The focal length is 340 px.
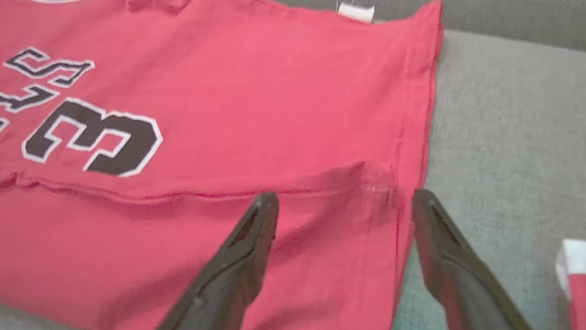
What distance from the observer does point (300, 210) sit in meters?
0.146

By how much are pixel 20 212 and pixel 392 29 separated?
241 mm

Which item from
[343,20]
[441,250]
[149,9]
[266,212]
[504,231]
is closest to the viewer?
[441,250]

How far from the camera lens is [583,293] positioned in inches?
3.86

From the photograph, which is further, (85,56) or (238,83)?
(85,56)

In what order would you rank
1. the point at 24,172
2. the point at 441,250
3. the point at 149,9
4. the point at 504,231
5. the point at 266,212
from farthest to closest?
1. the point at 149,9
2. the point at 24,172
3. the point at 504,231
4. the point at 266,212
5. the point at 441,250

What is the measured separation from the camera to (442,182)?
161 millimetres

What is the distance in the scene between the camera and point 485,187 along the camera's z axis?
156 mm

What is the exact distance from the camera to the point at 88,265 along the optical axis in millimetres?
158

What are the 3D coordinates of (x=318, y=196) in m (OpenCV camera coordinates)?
(0.011, 0.013, 0.143)

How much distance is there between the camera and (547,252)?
0.136 m

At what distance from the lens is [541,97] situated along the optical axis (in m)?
0.185

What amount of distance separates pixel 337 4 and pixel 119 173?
28.1 centimetres

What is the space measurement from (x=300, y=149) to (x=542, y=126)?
0.446 feet

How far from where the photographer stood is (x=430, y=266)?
0.270ft

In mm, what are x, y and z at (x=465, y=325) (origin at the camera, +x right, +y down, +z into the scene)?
(34, 32, 62)

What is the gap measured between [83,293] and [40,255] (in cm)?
3.6

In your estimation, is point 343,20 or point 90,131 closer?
point 90,131

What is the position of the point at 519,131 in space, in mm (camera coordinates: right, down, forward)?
(125, -19, 172)

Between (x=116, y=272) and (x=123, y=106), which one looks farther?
(x=123, y=106)

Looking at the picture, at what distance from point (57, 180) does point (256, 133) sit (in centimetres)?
10.5

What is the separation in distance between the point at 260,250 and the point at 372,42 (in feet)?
0.595

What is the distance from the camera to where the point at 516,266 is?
5.31 inches
